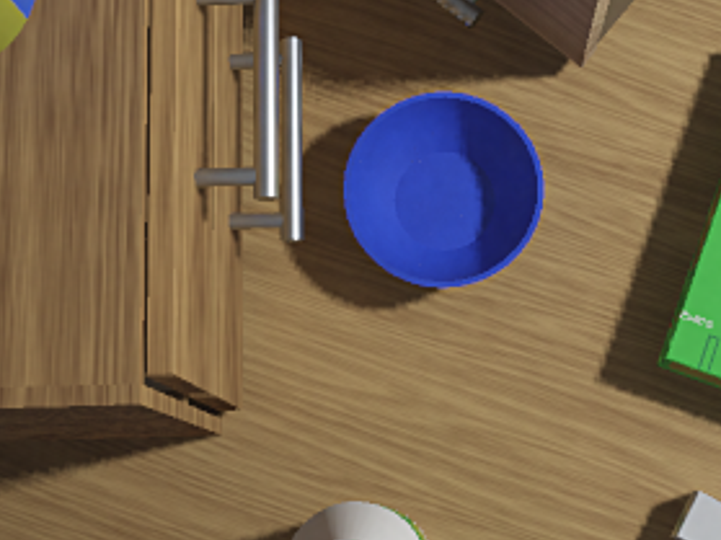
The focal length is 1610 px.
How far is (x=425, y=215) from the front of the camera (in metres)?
0.831

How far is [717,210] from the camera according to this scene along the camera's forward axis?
0.788 m

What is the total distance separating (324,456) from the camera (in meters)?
0.819

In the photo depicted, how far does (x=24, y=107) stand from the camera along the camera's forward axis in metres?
0.640

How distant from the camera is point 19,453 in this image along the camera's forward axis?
830 millimetres

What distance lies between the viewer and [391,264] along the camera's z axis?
80.0cm

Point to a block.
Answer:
(706, 525)
